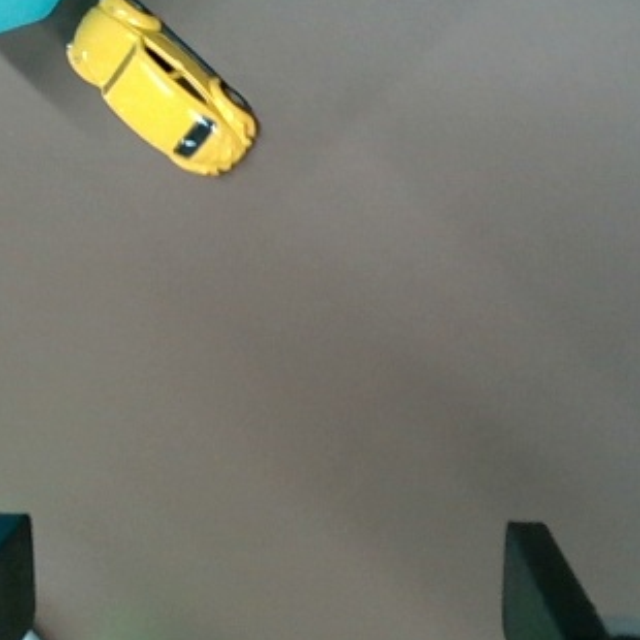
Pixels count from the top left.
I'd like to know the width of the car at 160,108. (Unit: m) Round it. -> 0.05 meters
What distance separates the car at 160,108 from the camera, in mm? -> 394 millimeters
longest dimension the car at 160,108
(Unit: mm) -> 107 millimeters
